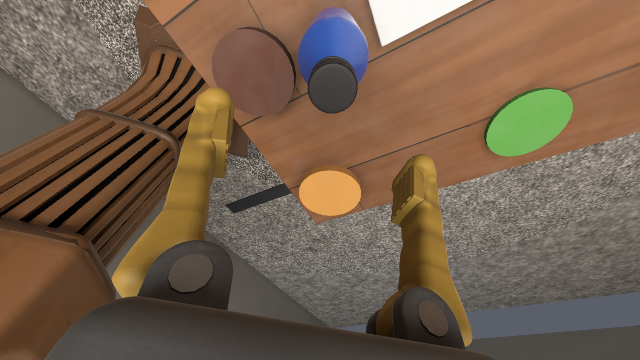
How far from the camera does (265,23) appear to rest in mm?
258

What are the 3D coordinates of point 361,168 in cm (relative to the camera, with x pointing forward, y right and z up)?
(38.3, 7.0, 1.9)

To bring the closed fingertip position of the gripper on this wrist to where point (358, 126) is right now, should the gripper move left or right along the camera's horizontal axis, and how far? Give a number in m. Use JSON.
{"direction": "right", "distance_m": 0.055}

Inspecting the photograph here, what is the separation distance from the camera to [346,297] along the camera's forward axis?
2521 millimetres

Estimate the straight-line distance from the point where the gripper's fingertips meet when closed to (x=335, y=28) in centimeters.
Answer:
8.3

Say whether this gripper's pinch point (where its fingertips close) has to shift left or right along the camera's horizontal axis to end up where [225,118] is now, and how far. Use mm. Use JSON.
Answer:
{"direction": "left", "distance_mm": 44}

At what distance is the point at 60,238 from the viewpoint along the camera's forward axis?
1.165 feet

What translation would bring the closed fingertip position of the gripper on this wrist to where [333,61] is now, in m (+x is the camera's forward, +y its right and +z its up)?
(-0.015, 0.006, 0.040)

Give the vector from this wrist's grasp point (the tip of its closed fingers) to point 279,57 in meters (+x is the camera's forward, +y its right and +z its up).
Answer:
(0.130, -0.048, 0.120)

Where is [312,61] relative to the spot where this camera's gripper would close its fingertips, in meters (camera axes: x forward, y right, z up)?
(0.017, -0.006, 0.057)

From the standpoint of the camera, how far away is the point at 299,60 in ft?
0.57

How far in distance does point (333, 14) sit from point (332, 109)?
0.10 m

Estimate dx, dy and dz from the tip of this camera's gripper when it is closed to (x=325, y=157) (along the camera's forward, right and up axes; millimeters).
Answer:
(238, 7, 15)

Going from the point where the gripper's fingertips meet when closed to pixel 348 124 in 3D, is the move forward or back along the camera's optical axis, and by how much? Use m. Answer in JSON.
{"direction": "forward", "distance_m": 0.199}

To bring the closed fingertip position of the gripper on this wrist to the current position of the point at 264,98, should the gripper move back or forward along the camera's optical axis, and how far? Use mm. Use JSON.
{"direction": "forward", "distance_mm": 162}

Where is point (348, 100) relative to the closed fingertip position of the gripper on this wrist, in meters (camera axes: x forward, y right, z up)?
(-0.005, 0.015, 0.024)

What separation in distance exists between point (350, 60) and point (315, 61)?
0.074ft

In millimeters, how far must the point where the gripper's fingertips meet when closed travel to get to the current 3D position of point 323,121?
208

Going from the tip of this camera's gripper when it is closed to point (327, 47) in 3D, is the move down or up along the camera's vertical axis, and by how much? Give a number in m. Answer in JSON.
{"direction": "up", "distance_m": 0.063}

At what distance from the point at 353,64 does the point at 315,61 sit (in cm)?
2.5
